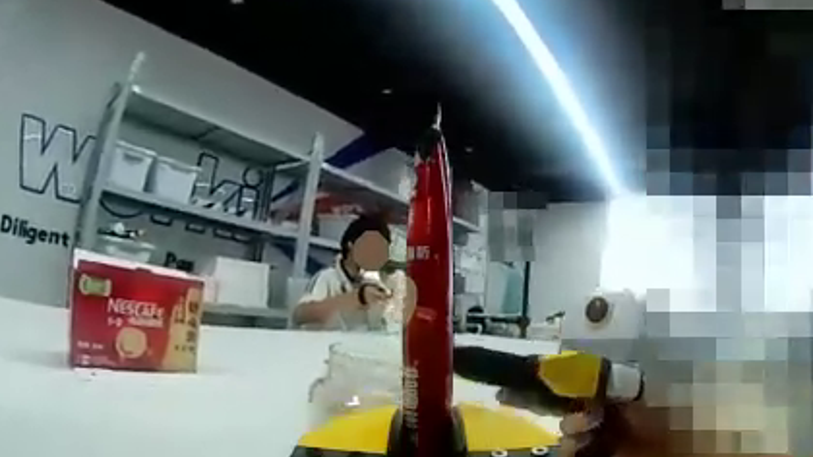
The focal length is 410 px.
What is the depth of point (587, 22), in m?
2.468
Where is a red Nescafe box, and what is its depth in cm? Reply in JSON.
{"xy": [132, 314], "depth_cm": 50.9}
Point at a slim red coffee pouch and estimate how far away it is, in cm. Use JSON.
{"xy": [428, 332], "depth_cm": 10.3}
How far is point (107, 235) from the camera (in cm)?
165.6
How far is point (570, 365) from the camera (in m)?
0.226
